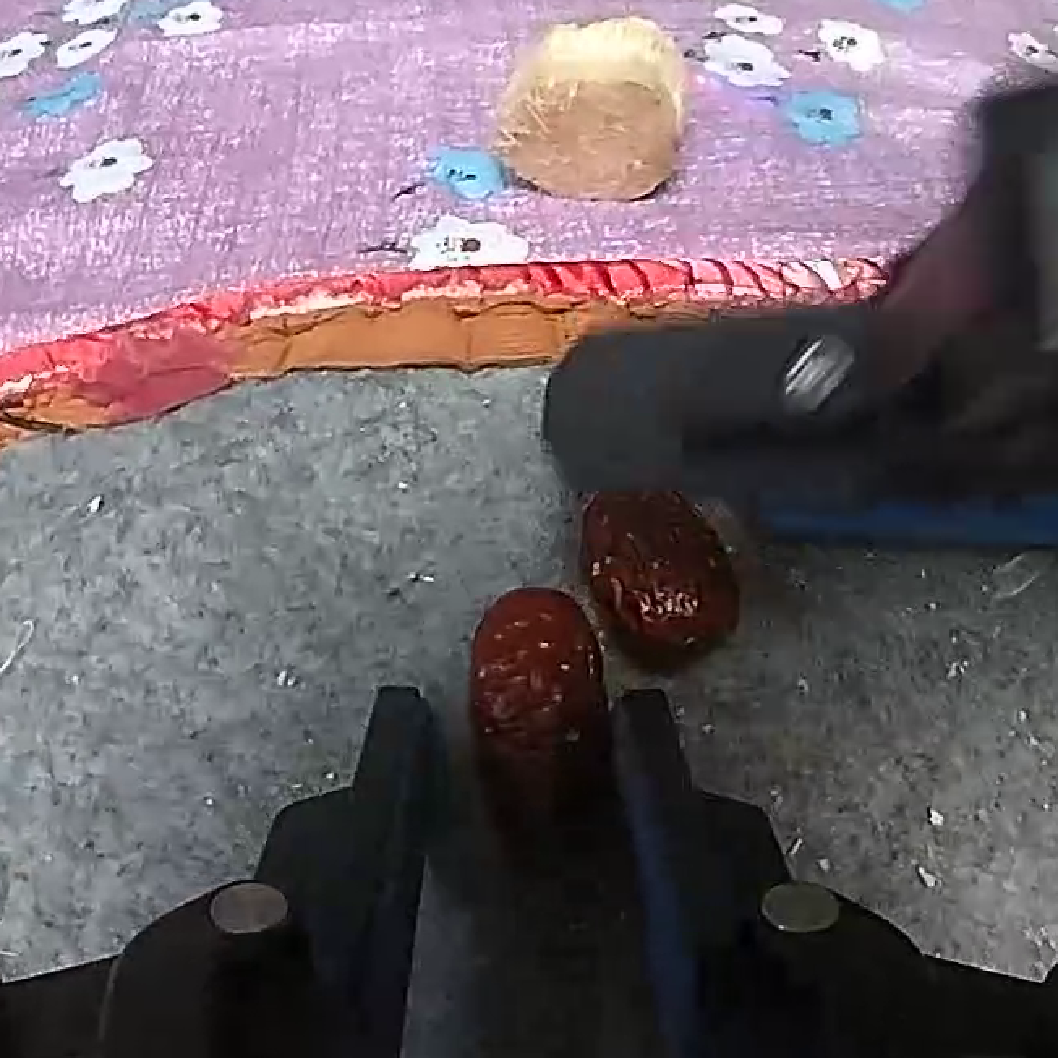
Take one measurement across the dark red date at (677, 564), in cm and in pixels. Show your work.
True size ≈ 1.9 cm
Endpoints: (596, 599), (723, 545)
Apparent size = √((723 - 596)² + (599 - 545)²) = 138 px
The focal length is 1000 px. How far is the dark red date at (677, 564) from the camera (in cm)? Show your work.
Depth = focal length · true size / apparent size = 1000 · 1.9 / 138 = 13.8 cm
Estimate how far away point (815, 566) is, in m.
0.149
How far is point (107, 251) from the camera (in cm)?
19.7
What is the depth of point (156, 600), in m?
0.140
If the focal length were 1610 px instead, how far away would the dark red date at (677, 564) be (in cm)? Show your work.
Depth = focal length · true size / apparent size = 1610 · 1.9 / 138 = 22.2 cm
